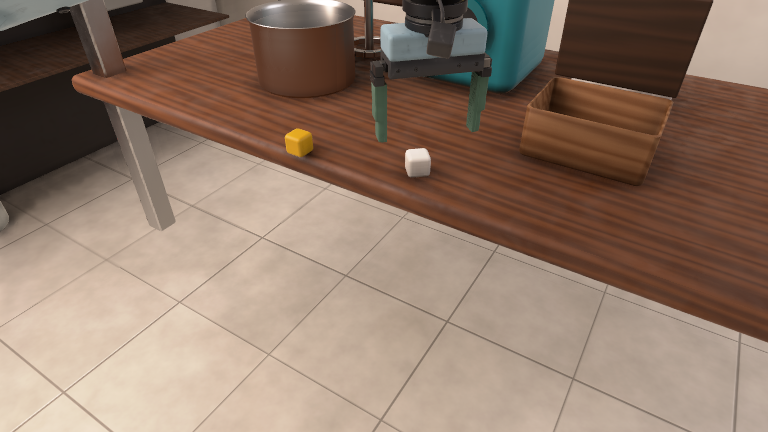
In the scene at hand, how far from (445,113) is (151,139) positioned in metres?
2.008

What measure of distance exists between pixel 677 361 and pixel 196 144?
2145 millimetres

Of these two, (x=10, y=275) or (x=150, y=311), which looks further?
(x=10, y=275)

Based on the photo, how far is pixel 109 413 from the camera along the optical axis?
4.135 feet

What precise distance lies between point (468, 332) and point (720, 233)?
935 millimetres

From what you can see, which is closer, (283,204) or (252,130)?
(252,130)

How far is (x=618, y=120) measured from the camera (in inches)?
30.88

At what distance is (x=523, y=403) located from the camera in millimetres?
1281

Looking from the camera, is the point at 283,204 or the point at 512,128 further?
the point at 283,204

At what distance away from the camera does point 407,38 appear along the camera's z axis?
0.521m

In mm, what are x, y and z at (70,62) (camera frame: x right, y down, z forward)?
(-1107, -542, 1734)

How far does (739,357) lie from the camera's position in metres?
1.394

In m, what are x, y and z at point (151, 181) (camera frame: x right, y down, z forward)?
(-0.560, -0.083, 1.184)

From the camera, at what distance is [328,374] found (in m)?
1.352

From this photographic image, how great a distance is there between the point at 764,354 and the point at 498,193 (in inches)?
49.34

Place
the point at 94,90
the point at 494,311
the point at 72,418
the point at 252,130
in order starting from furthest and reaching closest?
the point at 494,311 > the point at 72,418 > the point at 94,90 > the point at 252,130

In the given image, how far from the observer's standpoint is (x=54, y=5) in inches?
8.27

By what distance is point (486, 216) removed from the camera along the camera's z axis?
2.089 ft

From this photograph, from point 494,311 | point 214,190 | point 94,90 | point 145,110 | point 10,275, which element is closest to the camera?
point 145,110

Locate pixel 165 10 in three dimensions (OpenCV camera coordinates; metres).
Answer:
(-1.011, -0.951, 2.272)

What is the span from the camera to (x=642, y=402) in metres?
1.282

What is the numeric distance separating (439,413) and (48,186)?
6.207 feet

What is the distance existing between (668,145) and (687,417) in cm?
84.2
